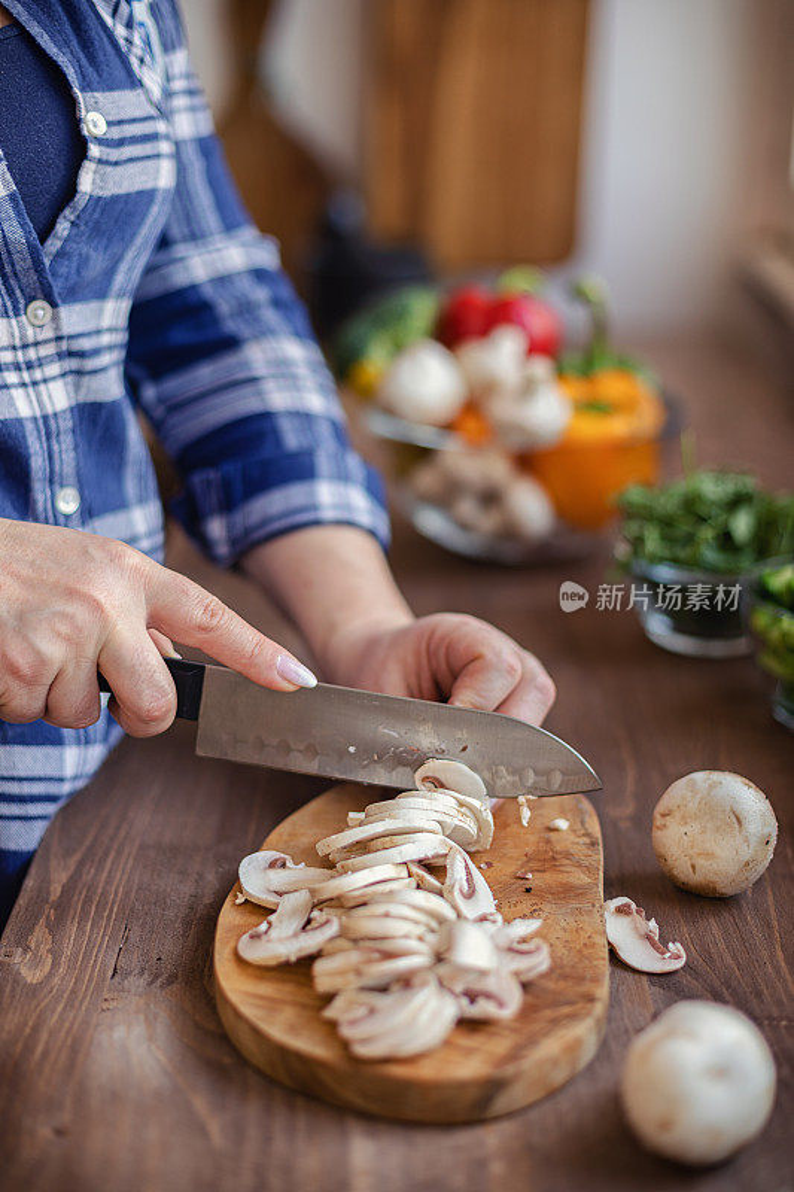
Out of the bowl of vegetables at 501,414 and the sliced mushroom at 374,833, closest to the camera is the sliced mushroom.
Out of pixel 608,140 and the knife, closest to the camera is the knife.
Out of the green vegetable at 386,328 and the mushroom cap at 697,1082, closest to the camera is the mushroom cap.
Out of pixel 608,27 and pixel 791,747, closest to the camera is pixel 791,747.
Pixel 432,52 has a depth from the camera of 189.8 cm.
The 3D distance between the green vegetable at 386,328 and the sliced mushroom at 374,833 comes to 70.8 cm.
Straight-line distance, the bowl of vegetables at 501,414 to the knife at 368,735: 38.8 cm.
